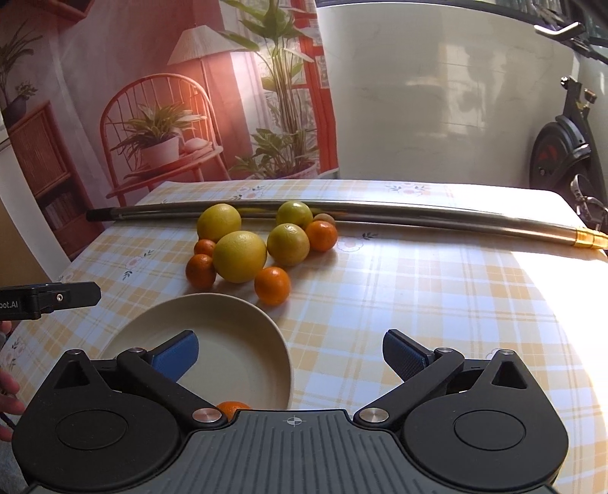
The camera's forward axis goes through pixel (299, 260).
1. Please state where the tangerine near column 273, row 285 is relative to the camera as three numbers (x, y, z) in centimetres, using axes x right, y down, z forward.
(-1.7, 1.9, 27.1)
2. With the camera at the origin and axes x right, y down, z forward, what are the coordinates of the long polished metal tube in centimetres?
(8.9, -6.9, 35.3)
